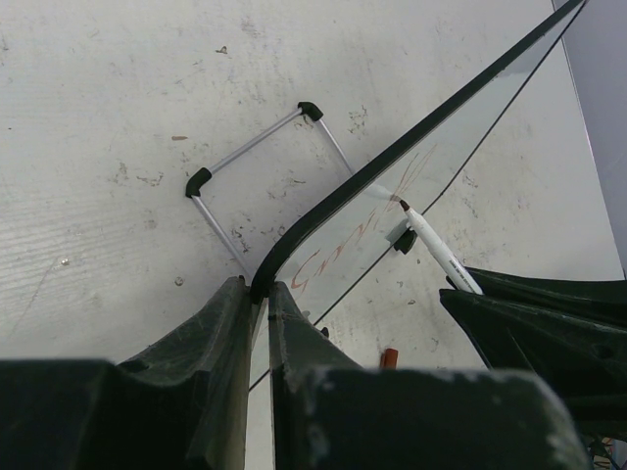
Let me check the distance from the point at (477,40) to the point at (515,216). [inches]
9.6 inches
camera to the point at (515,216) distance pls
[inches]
22.9 inches
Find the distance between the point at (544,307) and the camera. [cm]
26.1 centimeters
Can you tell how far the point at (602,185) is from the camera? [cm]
81.2 centimeters
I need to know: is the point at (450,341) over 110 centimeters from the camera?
No
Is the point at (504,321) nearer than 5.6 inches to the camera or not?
No
